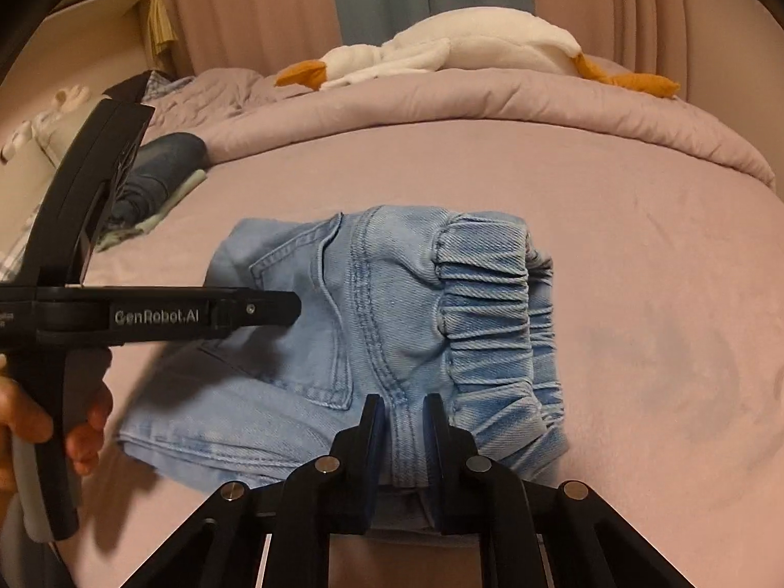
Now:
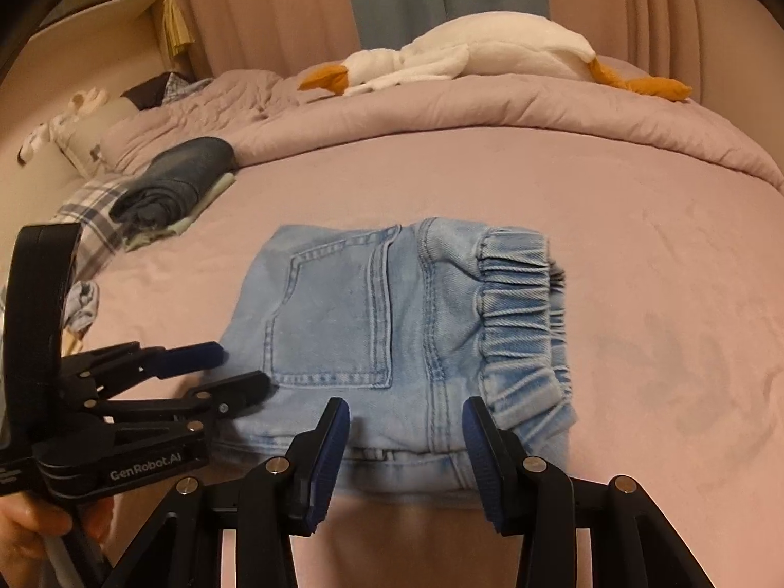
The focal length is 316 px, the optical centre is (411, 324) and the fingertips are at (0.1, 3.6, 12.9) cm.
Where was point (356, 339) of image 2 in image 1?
[313, 351]
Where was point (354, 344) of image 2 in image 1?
[312, 357]
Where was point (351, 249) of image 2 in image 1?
[300, 251]
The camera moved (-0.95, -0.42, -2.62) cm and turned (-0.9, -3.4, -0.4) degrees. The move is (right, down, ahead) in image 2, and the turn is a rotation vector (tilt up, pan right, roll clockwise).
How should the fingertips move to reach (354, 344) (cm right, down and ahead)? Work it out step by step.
Match in image 1: (312, 357)
Lens distortion: too large to triangulate
Depth by eye ≈ 15.9 cm
Right of the camera = (x - centre x) · depth / focal length = (354 - 411) · 15.9 / 316 = -2.9 cm
Down from the camera = (y - centre y) · depth / focal length = (344 - 324) · 15.9 / 316 = 1.0 cm
From the fingertips = (right, down, depth) - fingertips = (-2.9, 1.0, 15.9) - (0.1, 3.6, 12.9) = (-3.0, -2.6, 3.0) cm
Is that point where the fingertips would close? no
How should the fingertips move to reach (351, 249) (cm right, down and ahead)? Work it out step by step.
Match in image 1: (300, 251)
Lens distortion: too large to triangulate
Depth by eye ≈ 18.0 cm
Right of the camera ≈ -3.5 cm
Down from the camera ≈ -4.4 cm
From the fingertips = (right, down, depth) - fingertips = (-3.5, -4.4, 18.0) - (0.1, 3.6, 12.9) = (-3.6, -8.0, 5.1) cm
Is that point where the fingertips would close? no
